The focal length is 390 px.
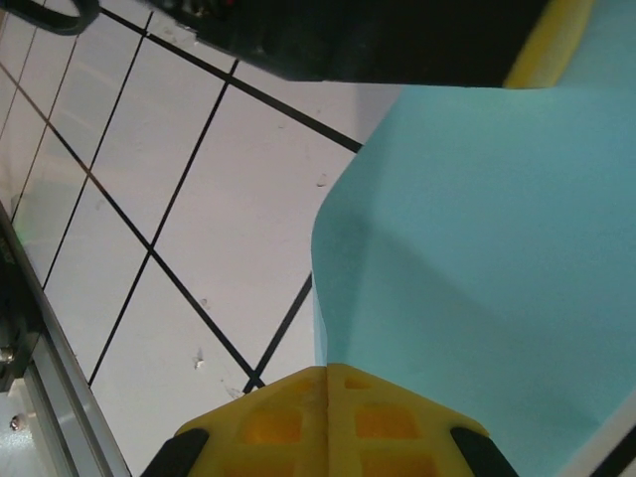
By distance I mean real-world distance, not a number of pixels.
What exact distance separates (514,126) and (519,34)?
0.135 ft

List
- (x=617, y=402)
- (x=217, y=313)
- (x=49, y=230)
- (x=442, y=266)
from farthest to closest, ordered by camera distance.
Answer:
(x=49, y=230) → (x=217, y=313) → (x=442, y=266) → (x=617, y=402)

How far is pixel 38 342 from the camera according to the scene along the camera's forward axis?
0.28 meters

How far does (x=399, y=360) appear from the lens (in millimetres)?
127

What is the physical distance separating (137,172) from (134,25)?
0.343ft

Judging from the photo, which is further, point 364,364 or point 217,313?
point 217,313

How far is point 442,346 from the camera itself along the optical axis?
0.393ft

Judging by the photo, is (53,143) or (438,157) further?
(53,143)

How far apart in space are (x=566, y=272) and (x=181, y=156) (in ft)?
0.60

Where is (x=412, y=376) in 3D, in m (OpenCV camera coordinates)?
(0.030, 0.042, 0.124)

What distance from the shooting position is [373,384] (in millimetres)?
79

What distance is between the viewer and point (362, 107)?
14.6 cm

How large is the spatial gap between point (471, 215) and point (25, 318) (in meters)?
0.32

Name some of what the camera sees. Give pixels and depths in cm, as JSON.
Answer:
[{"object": "teal sheet", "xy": [477, 248], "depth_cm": 11.7}]

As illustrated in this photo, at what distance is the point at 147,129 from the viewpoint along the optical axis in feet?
0.76

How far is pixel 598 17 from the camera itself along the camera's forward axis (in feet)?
0.34

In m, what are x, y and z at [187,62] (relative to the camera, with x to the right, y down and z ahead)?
(-0.072, -0.100, 0.215)

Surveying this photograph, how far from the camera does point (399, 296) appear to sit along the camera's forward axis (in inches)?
5.10
